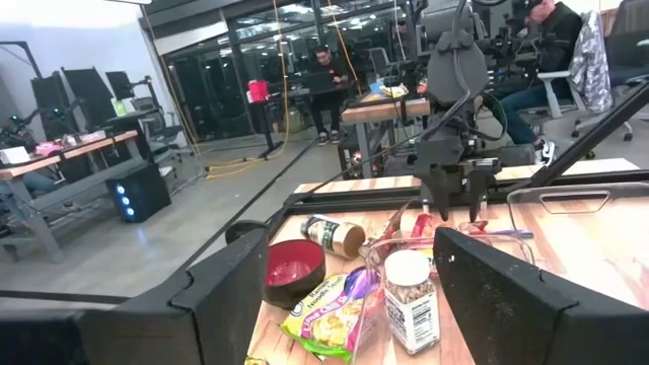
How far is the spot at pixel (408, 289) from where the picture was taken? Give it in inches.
13.1 in or so.
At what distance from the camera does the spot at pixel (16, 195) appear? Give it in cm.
It's roughly 274.2 cm from the lens.
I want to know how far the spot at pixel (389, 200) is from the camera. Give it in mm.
I'd estimate 724 mm.
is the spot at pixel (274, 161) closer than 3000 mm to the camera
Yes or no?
No.
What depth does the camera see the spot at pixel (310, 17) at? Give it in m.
Around 4.466 m.
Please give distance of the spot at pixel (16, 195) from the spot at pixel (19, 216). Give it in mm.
About 342 mm apart.
